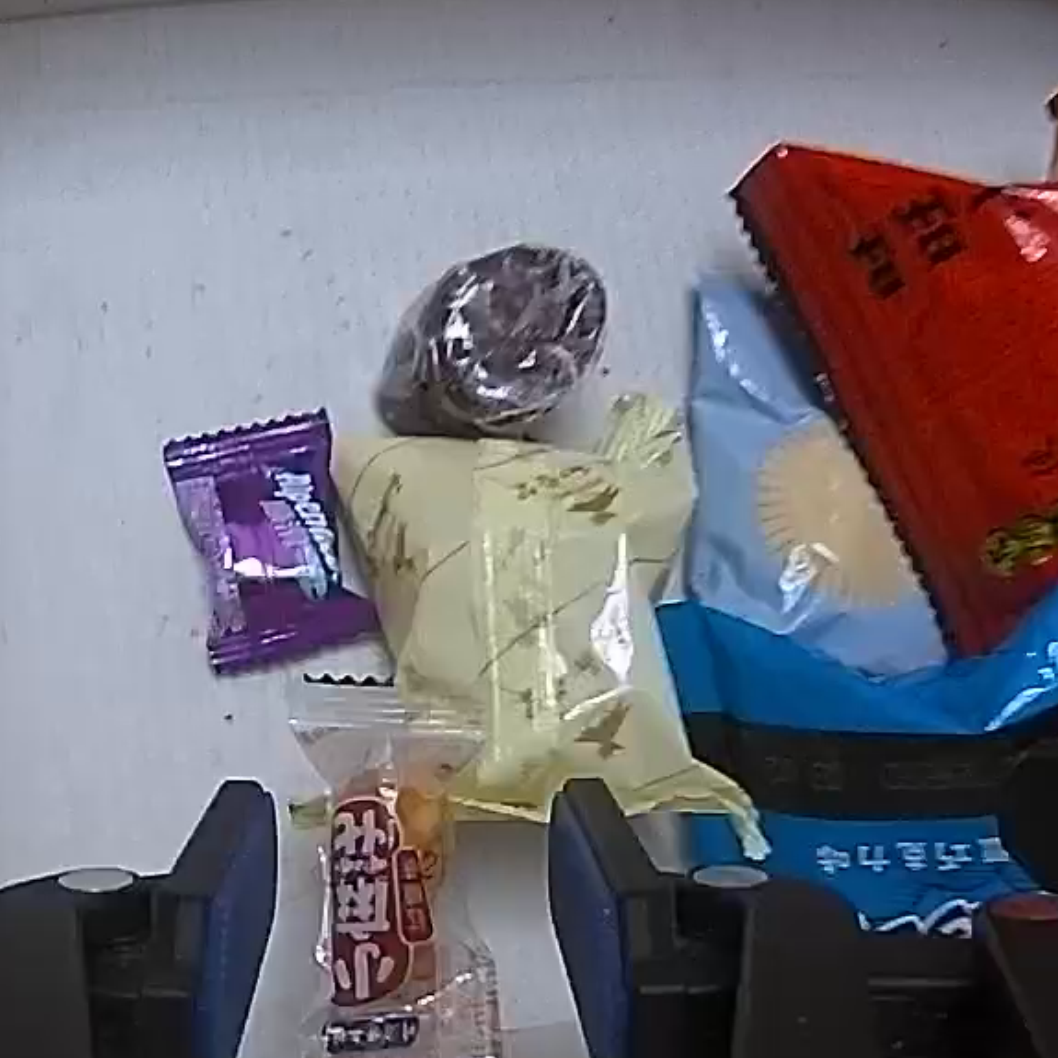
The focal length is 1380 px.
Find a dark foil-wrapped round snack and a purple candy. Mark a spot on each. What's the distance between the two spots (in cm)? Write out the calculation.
Dark foil-wrapped round snack: pixel (501, 339), depth ≈ 22.1 cm
Purple candy: pixel (253, 529), depth ≈ 23.3 cm
Offset across the image ≈ 5.2 cm
Depth offset = 23.3 − 22.1 = 1.2 cm
Straight-line distance = √(offset across the image² + depth offset²) = √(5.2² + 1.2²) = 5.3 cm
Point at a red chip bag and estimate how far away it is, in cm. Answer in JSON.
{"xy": [1014, 348], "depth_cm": 21.2}
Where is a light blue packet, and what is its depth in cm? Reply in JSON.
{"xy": [795, 514], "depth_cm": 23.9}
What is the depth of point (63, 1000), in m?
0.085
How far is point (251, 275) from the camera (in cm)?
25.2
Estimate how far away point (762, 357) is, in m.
0.250
